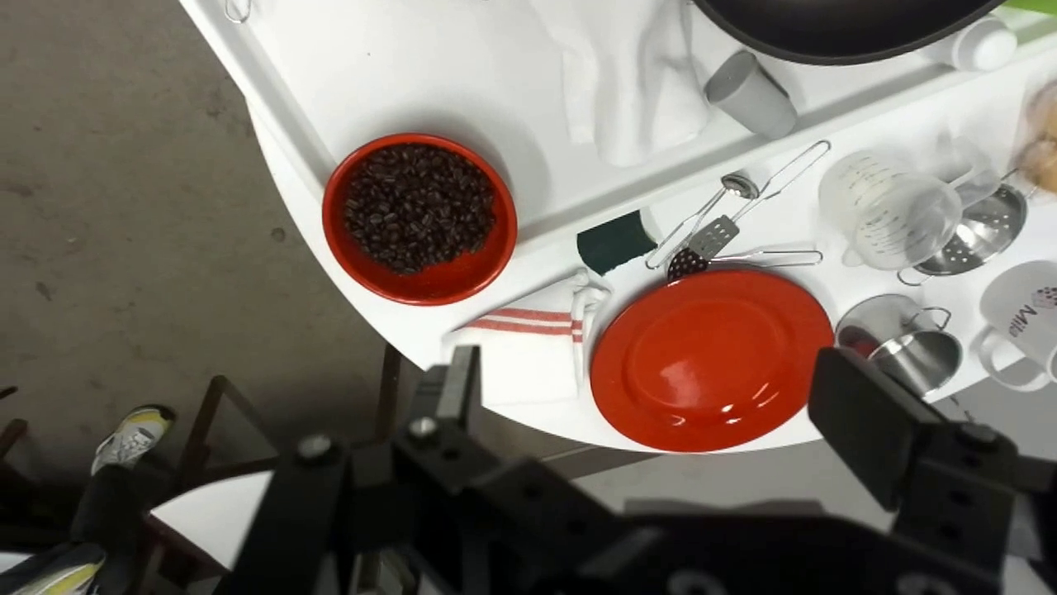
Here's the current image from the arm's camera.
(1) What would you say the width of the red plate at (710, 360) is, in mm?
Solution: 252 millimetres.
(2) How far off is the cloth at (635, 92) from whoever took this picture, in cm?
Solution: 47.5 centimetres.
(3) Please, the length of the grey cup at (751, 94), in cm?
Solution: 7.7 centimetres.
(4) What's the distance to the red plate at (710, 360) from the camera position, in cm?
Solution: 65.5 centimetres.
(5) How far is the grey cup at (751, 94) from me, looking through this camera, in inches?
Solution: 18.4 inches.
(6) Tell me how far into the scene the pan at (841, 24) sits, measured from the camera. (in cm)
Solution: 45.7 centimetres.
